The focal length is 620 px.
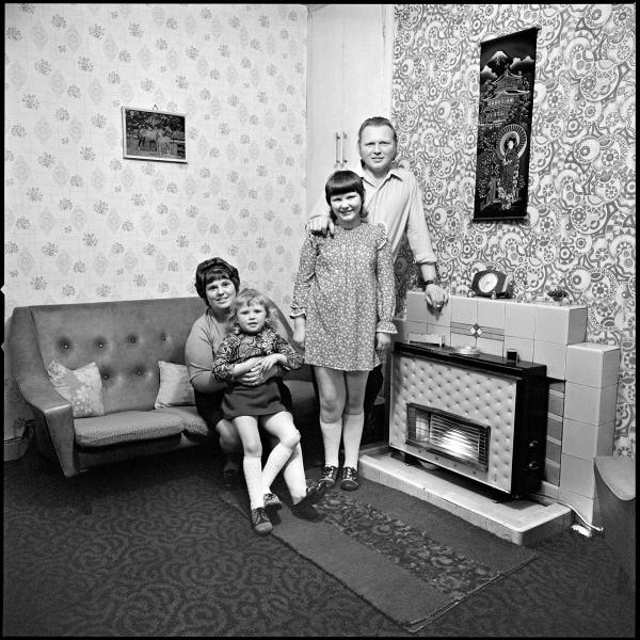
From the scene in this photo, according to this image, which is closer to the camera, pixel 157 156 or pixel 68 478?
pixel 68 478

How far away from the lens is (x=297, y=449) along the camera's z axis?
2646 millimetres

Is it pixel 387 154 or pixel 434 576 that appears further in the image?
pixel 387 154

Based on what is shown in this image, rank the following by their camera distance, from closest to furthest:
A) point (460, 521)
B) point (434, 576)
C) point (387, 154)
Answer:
point (434, 576) → point (460, 521) → point (387, 154)

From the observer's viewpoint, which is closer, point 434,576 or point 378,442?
point 434,576

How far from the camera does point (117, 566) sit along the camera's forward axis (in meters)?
2.18

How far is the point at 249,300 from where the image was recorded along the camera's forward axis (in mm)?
2695

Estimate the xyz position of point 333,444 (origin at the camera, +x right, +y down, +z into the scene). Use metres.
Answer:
(0.06, 0.60, 2.99)

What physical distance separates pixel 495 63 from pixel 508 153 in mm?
439

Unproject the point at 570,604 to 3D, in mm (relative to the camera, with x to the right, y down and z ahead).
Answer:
(801, 911, 1979)

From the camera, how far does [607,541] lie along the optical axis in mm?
2102

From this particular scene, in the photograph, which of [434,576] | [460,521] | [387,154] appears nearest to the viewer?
[434,576]

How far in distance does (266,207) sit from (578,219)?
77.1 inches

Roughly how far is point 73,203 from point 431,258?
1.89m

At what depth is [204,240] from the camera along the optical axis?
12.2 ft

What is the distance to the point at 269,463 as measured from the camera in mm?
2582

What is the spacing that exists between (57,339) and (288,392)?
1.20 metres

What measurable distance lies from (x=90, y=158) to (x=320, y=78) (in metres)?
1.54

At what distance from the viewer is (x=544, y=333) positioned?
8.58ft

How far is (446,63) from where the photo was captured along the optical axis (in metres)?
3.19

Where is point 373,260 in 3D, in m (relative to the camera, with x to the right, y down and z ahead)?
(0.25, -0.27, 2.84)

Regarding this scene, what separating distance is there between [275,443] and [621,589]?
1.43 m

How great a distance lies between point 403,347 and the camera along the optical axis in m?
3.07
